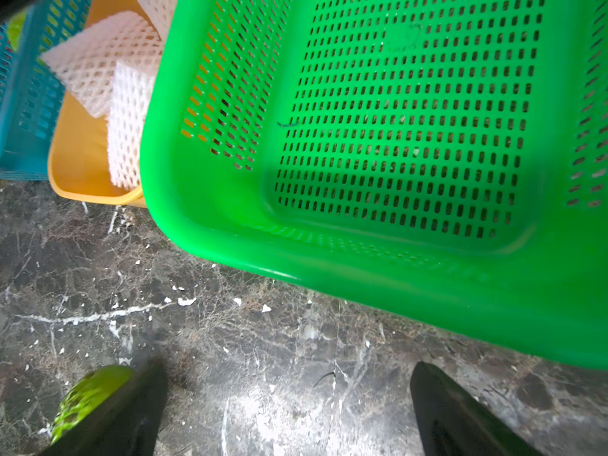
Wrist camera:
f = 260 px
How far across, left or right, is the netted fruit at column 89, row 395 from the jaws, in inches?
It's 6.1 inches left.
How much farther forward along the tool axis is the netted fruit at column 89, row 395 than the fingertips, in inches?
The netted fruit at column 89, row 395: 2.5 inches.
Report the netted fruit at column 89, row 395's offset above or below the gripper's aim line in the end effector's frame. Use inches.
Just 4.3 inches down.
